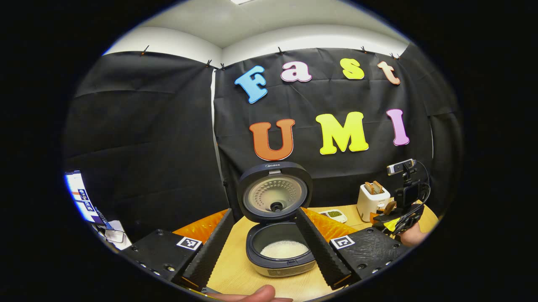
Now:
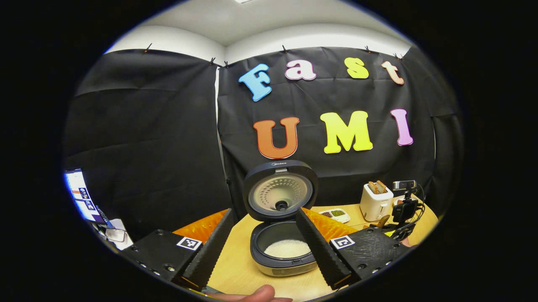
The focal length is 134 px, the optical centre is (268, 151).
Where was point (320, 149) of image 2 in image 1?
[316, 150]
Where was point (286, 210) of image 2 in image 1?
[281, 212]
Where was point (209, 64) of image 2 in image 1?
[205, 67]
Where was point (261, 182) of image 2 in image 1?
[255, 184]
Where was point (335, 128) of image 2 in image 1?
[330, 129]
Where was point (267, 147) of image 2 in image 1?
[263, 149]
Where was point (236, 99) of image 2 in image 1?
[232, 101]
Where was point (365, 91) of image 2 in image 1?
[361, 92]
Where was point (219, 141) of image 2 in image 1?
[215, 143]
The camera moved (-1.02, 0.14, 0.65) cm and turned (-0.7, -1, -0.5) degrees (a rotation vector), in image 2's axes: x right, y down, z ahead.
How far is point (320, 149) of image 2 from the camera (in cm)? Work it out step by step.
Match in image 1: (316, 150)
Lens distortion: small
With the camera's turn undone = (316, 150) rotated by (0.7, 1, 0.5) degrees = (319, 149)
Shift in x = 319 - 320 = -1 px, too small to triangulate
Depth by eye ≈ 77.4 cm
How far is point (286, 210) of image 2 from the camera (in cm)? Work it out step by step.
Match in image 1: (281, 212)
Lens distortion: too large to triangulate
Depth by eye ≈ 39.2 cm
